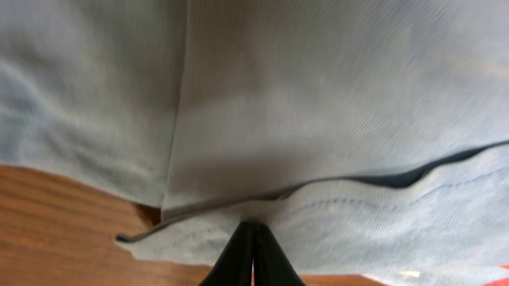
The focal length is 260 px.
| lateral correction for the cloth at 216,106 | Left. |
